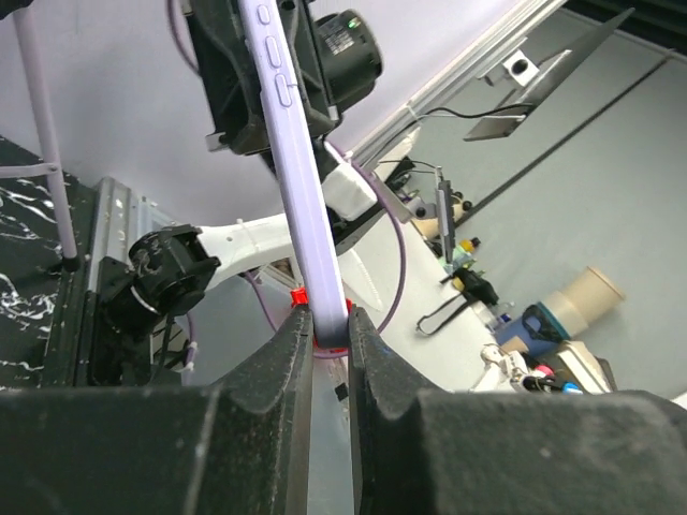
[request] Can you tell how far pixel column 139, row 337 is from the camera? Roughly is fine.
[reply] 50 cm.
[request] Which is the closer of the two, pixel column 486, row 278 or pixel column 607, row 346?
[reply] Pixel column 607, row 346.
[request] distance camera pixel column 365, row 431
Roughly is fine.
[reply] 6 cm.
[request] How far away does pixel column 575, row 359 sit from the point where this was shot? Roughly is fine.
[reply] 199 cm.
